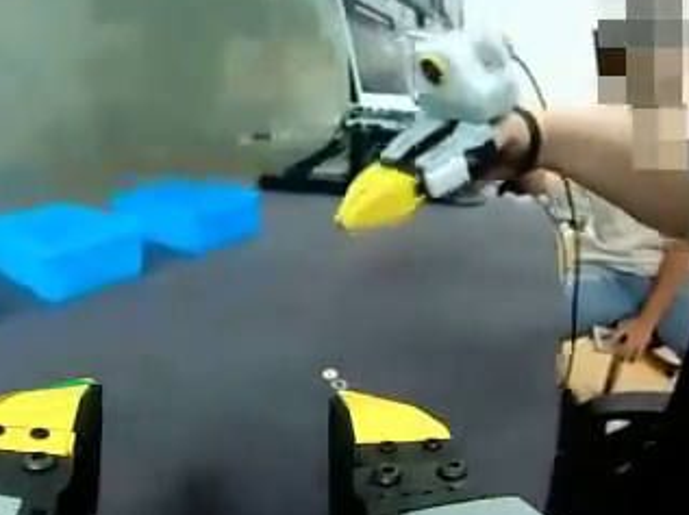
Is the point at (344, 7) nearer than 50 inches to the camera or not?
1: Yes
2: No
-> 1
Is the point at (159, 161) nearer than 14 inches to the camera or not?
1: No
2: Yes
-> 1
Is the point at (31, 322) nearer than 23 inches to the camera or not?
1: Yes
2: No
-> 1
Is the point at (64, 437) nearer than 2 inches to the camera or not?
1: No
2: Yes
-> 1
